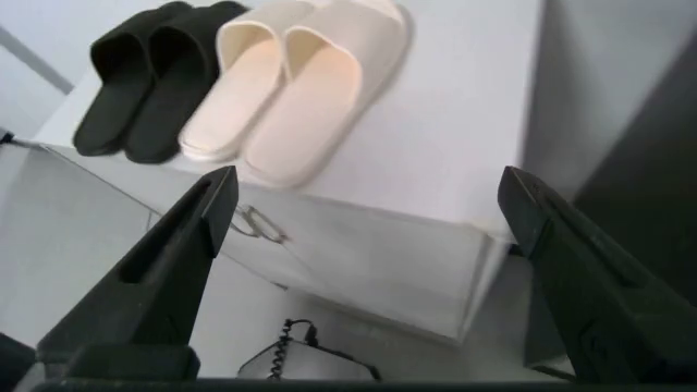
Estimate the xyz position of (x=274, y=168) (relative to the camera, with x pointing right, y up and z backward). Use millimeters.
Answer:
(-61, 23, -304)

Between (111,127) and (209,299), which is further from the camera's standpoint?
(209,299)

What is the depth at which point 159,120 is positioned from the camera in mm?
346

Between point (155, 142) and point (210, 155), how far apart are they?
64 millimetres

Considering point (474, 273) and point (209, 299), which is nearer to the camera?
point (474, 273)

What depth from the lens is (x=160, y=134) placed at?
0.337 meters

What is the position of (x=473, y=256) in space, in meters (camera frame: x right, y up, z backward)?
(0.105, -0.051, -0.296)

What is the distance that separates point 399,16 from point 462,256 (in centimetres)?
23.9

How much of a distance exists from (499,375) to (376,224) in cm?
64.6

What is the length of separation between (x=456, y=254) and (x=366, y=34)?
0.209m

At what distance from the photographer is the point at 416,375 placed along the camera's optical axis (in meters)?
0.797

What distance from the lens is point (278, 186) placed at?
30.5 centimetres

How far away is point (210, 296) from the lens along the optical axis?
0.956 m

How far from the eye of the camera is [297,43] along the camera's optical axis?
1.079ft

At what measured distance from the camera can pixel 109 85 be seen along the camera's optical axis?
0.382 metres

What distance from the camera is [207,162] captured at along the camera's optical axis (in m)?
0.317
